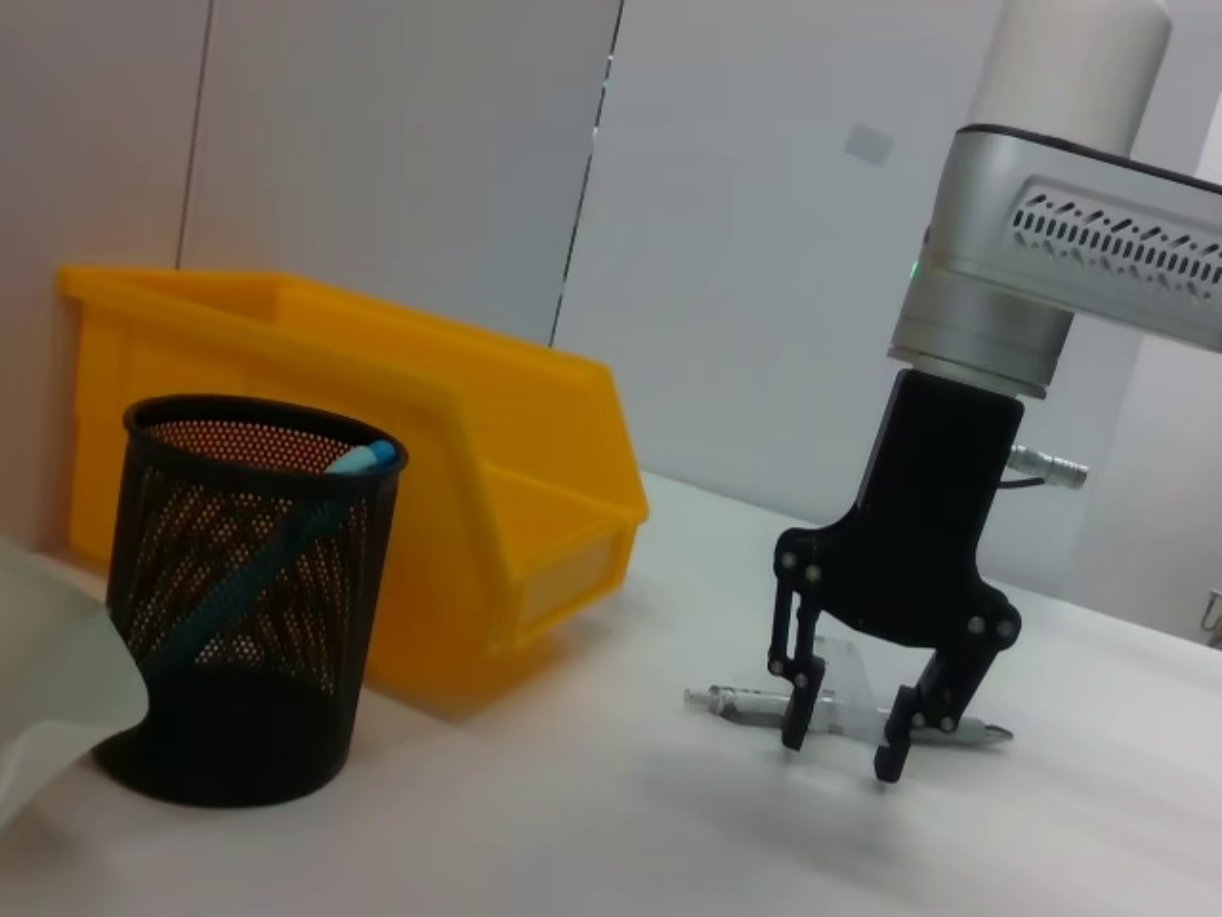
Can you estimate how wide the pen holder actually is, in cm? ~7.6 centimeters
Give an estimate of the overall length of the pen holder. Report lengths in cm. ~12.9 centimeters
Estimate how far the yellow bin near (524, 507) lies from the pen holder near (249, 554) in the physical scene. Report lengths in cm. ~22.0 centimeters
